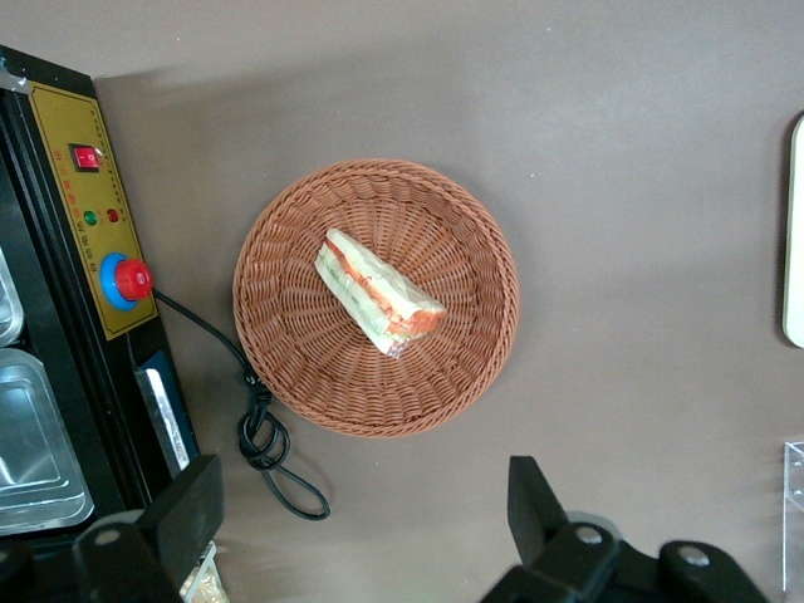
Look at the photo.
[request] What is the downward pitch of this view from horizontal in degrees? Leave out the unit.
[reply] 77
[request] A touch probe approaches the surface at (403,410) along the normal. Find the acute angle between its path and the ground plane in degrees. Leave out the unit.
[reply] 32
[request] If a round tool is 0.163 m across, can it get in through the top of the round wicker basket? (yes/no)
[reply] yes
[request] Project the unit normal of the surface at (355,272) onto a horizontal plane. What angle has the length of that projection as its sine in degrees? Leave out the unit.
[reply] 46
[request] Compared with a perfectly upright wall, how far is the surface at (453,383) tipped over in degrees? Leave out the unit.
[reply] 32
